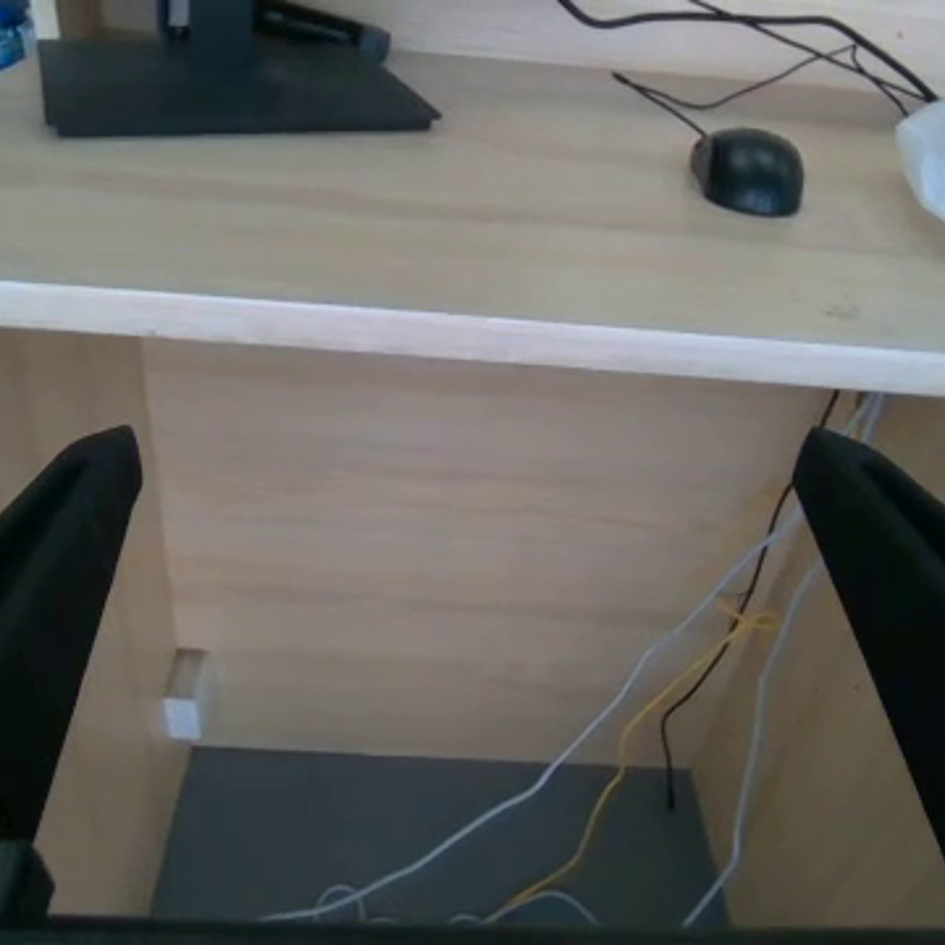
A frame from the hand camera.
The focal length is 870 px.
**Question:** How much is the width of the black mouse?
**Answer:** approx. 0.053 m

